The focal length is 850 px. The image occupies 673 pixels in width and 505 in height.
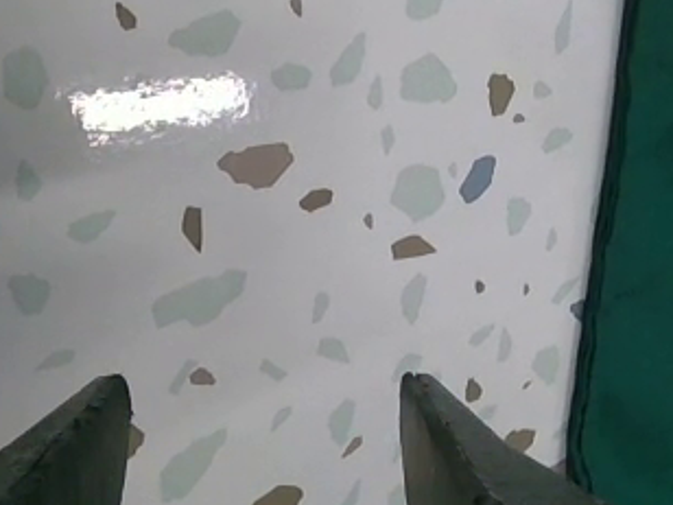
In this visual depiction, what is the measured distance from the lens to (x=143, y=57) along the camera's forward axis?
179 millimetres

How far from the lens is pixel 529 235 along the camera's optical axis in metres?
0.286

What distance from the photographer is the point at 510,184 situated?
10.61 inches

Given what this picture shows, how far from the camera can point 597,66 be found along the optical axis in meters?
0.272

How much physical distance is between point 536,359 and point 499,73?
0.397 ft

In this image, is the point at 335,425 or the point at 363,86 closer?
the point at 363,86

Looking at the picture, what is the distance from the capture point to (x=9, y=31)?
0.527 ft

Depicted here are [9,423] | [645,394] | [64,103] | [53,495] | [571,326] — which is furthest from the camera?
[645,394]

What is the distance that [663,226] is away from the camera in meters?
0.329

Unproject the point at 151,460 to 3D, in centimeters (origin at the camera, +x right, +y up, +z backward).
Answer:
(-4.9, -5.5, -22.7)

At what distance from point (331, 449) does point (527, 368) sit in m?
0.091

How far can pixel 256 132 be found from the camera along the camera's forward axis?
0.204m

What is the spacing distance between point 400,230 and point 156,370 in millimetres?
81

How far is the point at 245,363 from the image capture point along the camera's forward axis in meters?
0.232

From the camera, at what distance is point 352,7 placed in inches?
8.11

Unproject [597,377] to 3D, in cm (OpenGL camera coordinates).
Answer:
(10.4, -5.0, -34.2)

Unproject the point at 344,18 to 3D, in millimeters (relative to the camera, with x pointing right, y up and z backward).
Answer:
(2, 57, -205)

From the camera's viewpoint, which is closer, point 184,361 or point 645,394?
point 184,361

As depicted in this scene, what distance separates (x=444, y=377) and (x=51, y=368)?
140 millimetres

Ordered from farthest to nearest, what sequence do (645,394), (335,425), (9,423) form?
(645,394), (335,425), (9,423)

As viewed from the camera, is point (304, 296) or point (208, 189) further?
point (304, 296)

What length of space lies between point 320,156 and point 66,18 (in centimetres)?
7.5

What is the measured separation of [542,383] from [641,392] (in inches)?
2.74
